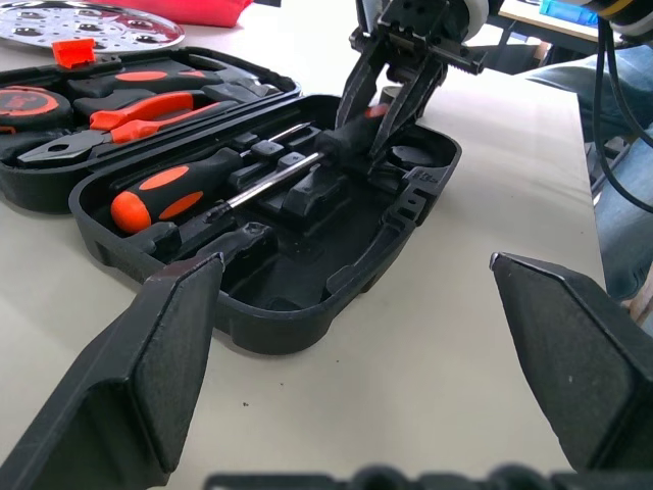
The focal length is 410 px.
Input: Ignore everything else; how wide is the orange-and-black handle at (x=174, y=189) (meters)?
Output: 0.022 meters
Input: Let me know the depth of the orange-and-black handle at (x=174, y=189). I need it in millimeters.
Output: 197 millimeters
